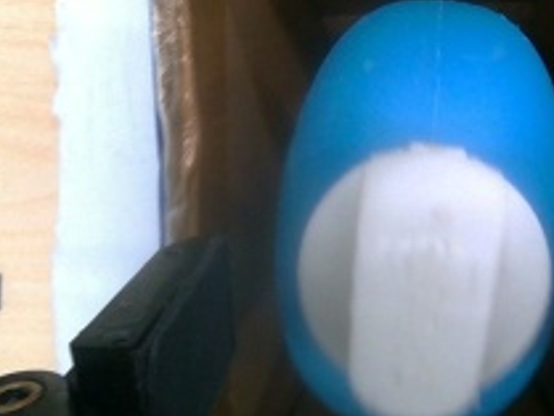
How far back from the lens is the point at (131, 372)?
6.6 cm
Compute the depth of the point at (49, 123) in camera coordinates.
30.6 cm
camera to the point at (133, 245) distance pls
28.2 cm
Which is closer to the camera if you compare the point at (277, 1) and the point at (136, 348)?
the point at (136, 348)
